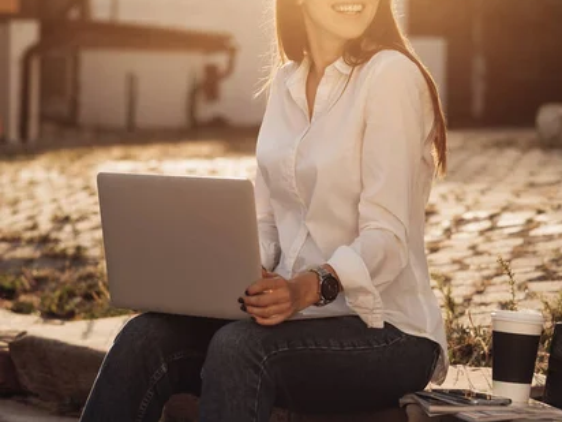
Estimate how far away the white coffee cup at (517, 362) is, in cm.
537.5
